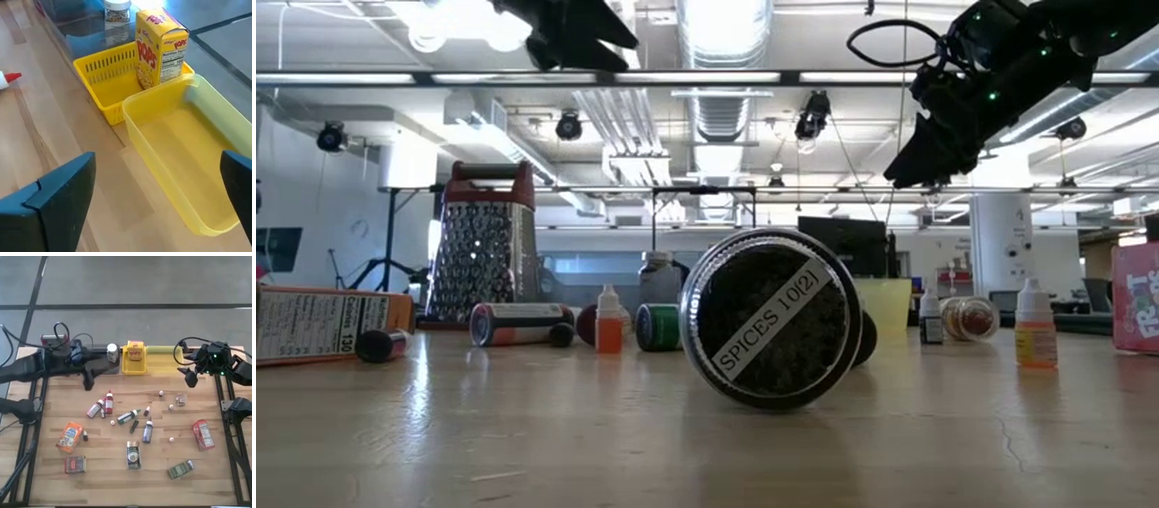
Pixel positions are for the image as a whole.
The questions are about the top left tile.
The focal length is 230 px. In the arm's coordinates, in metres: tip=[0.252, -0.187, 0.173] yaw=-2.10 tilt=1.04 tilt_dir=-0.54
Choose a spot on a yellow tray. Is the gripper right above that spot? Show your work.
Yellow tray: pixel (199, 161)
Where the gripper would land: (150, 243)
Gap right in the picture ≈ 0.070 m
Gap up in the picture ≈ 0.102 m
Picture right, in the arm's axes = (cos(yaw), sin(yaw)) = (cos(-2.10), sin(-2.10)) = (-0.505, -0.863)
Picture up, in the arm's axes = (-sin(yaw), cos(yaw)) = (0.863, -0.505)
Move = gap right × picture right + gap up × picture up = 0.070 × (-0.505, -0.863) + 0.102 × (0.863, -0.505) = (0.053, -0.112) m
New position = tip + move = (0.252, -0.187) + (0.053, -0.112) = (0.305, -0.299) m
Distance to move = √(0.053² + (-0.112)²) = 0.124 m
Lined up (within 0.02 m)? 0.124 ≥ 0.02, so no
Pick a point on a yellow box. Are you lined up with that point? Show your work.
Yellow box: pixel (161, 45)
Where the gripper would land: (150, 243)
Gap right in the picture ≈ 0.014 m
Gap up in the picture ≈ 0.197 m
Picture right, in the arm's axes = (cos(yaw), sin(yaw)) = (cos(-2.10), sin(-2.10)) = (-0.505, -0.863)
Picture up, in the arm's axes = (-sin(yaw), cos(yaw)) = (0.863, -0.505)
Move = gap right × picture right + gap up × picture up = 0.014 × (-0.505, -0.863) + 0.197 × (0.863, -0.505) = (0.163, -0.112) m
New position = tip + move = (0.252, -0.187) + (0.163, -0.112) = (0.415, -0.299) m
Distance to move = √(0.163² + (-0.112)²) = 0.198 m
Lined up (within 0.02 m)? 0.198 ≥ 0.02, so no
